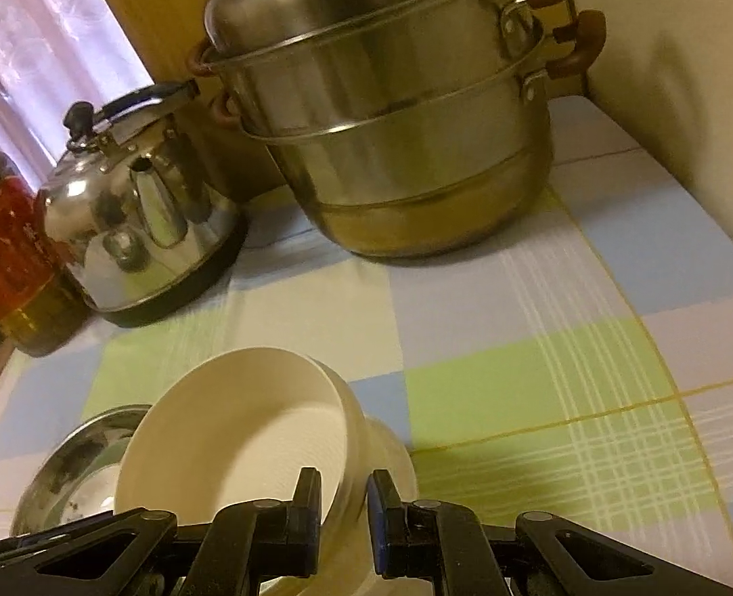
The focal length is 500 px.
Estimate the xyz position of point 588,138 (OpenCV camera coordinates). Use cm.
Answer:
(24.6, -18.2, 50.7)

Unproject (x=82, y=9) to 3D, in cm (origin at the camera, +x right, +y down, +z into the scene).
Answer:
(-80.1, -87.7, 113.8)

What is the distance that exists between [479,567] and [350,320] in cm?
36.0

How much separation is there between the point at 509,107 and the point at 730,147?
0.19 m

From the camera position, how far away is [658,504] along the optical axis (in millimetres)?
231

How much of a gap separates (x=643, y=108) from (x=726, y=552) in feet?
1.42

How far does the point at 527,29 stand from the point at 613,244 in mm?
185

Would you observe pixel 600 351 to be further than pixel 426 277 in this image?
No

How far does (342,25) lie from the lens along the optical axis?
30.1 centimetres

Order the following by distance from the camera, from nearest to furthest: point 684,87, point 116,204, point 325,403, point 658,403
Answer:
point 325,403
point 658,403
point 684,87
point 116,204

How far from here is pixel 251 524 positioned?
0.09 meters

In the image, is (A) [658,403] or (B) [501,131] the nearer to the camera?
(A) [658,403]

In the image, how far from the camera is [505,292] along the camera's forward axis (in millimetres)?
388

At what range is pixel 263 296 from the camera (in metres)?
0.50

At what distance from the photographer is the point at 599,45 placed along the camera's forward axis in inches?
12.20

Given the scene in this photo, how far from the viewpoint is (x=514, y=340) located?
0.35 m

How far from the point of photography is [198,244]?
1.706 feet
